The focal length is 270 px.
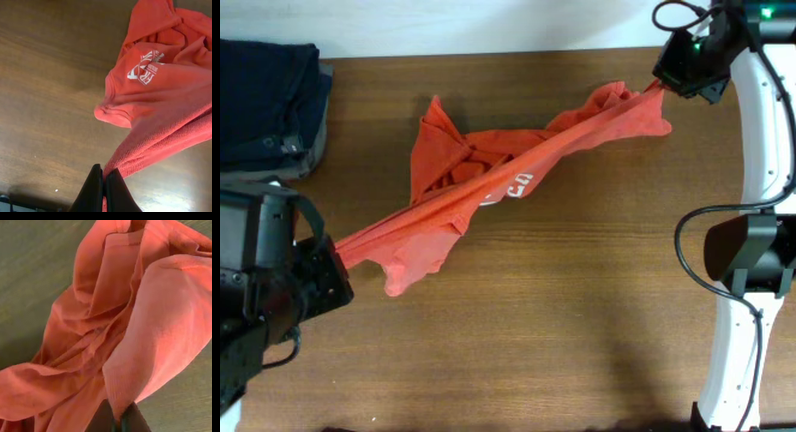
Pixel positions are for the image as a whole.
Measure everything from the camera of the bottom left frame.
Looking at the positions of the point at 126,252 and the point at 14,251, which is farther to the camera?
the point at 14,251

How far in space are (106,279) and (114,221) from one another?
0.059 m

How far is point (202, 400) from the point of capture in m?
0.282

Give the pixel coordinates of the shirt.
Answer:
[136, 323]

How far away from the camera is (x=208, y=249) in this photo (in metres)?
0.246

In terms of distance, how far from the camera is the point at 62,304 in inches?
11.97

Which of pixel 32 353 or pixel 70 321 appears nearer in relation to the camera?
pixel 70 321

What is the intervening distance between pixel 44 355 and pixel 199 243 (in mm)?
212

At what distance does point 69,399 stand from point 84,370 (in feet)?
0.136

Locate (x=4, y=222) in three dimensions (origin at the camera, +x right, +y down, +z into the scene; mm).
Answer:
(-127, -131, 340)

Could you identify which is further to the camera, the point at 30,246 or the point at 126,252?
the point at 30,246

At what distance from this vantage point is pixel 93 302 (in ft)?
0.915

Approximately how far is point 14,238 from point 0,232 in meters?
0.024

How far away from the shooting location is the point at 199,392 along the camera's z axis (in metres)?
0.282

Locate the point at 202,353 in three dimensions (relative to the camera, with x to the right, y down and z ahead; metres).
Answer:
(0.098, 0.028, 0.273)

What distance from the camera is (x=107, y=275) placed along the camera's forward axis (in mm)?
270

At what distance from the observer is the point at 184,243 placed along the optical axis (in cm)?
24.8

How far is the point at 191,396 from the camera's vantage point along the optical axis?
28.6 cm
